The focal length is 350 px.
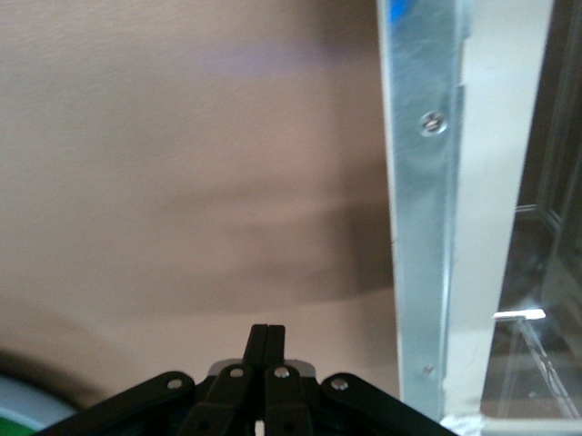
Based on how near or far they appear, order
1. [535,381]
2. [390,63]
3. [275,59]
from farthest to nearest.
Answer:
[535,381]
[275,59]
[390,63]

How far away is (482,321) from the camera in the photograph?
0.471 ft

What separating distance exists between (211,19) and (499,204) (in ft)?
0.38

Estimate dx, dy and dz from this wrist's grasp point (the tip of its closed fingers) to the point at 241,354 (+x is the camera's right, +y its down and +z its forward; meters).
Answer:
(-0.025, 0.035, 0.070)

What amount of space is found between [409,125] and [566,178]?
0.313 feet

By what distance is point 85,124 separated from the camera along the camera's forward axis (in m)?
0.14

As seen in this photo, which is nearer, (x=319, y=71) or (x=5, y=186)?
(x=319, y=71)

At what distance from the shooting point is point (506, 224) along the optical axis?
0.382 feet

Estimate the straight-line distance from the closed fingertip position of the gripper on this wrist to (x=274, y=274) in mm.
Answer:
38

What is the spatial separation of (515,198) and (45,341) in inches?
10.78

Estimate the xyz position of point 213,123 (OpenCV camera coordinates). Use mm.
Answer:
(-33, -38, 141)

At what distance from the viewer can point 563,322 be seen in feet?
0.62

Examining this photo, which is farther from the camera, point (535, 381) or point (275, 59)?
point (535, 381)

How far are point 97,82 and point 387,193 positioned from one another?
0.13 metres

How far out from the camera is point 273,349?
0.13 m

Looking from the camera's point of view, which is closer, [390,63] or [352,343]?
[390,63]

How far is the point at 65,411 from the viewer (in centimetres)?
25.1

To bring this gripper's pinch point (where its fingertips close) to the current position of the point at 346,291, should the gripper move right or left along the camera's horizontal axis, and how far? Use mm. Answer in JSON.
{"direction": "right", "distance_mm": 37}

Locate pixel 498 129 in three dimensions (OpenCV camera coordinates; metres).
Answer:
(0.057, -0.025, 0.098)

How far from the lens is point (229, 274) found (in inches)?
7.34

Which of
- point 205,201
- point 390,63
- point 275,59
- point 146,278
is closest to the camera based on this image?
point 390,63

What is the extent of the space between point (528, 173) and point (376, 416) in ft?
0.39

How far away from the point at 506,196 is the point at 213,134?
109 mm

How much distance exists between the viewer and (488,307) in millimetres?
139

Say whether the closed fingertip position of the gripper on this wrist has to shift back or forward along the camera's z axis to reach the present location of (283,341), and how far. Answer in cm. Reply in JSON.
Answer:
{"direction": "back", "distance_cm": 2.2}

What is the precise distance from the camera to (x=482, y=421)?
189 mm

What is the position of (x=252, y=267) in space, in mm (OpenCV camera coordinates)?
(-22, 26, 183)
